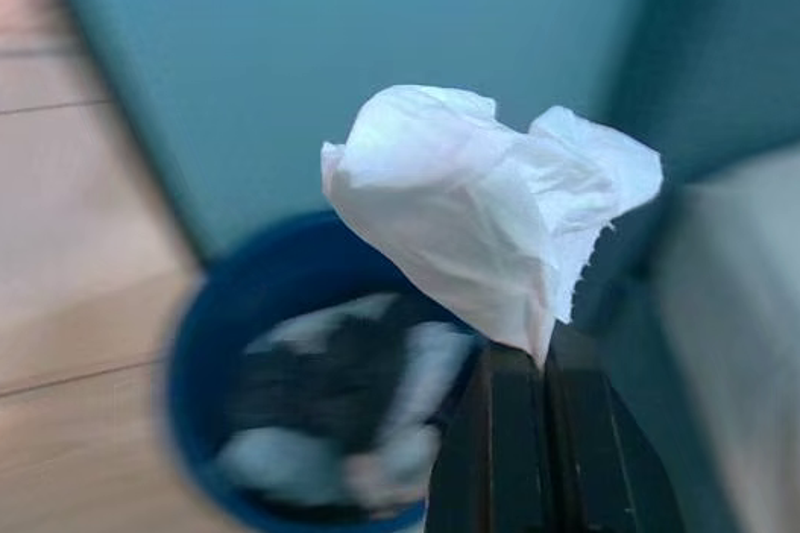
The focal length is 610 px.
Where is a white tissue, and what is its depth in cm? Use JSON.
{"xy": [491, 213], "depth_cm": 9.3}
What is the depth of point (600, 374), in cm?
8.4
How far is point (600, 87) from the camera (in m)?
0.551
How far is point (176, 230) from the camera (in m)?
0.577
